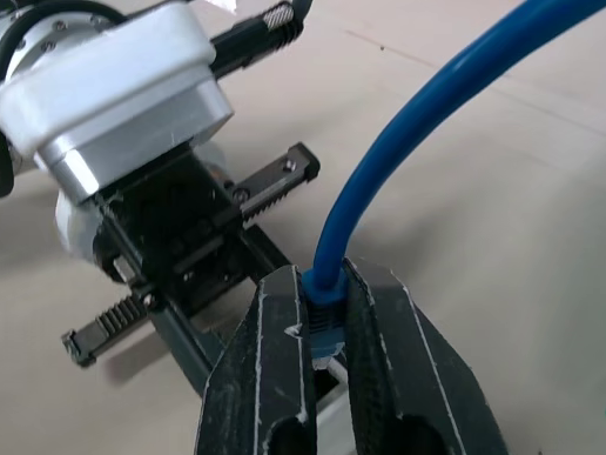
The camera is separated from point 125,348 by 16.9 centimetres.
Judging by eye, point 181,120 is 10.2 centimetres from the camera.
The straight-line distance between point 28,139 and point 125,348 is 9.8 centimetres.
The estimated distance from point 181,120 to point 275,320 is 5.3 centimetres.
Point 28,139 sits 9.4 centimetres from the camera.
Judging by eye, point 94,256 is 14.4 centimetres from the camera.
The distance between the lens and point 275,320 is 7.2 centimetres.
The depth of point 44,273 is 19.9 centimetres.
